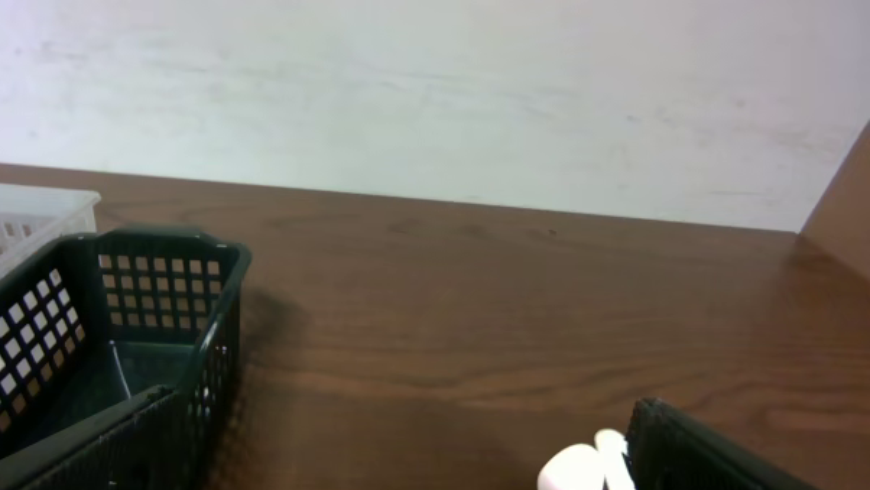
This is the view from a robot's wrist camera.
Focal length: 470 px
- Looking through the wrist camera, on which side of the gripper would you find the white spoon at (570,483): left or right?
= right
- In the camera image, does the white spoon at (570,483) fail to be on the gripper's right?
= no
